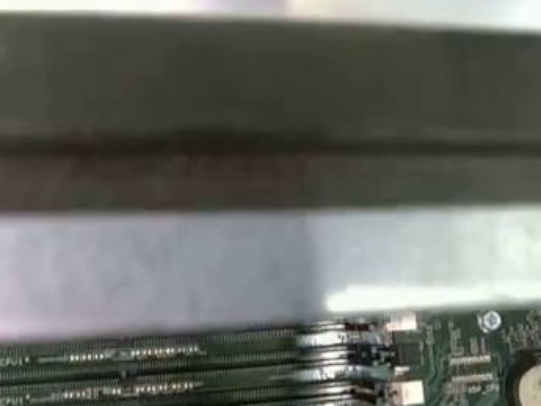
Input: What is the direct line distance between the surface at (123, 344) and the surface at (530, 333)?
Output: 0.134 m
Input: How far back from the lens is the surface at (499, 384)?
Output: 0.207 m
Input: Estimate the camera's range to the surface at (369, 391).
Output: 0.189 m
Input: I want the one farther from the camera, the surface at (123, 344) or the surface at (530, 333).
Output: the surface at (530, 333)
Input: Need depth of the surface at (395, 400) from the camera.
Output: 0.180 m
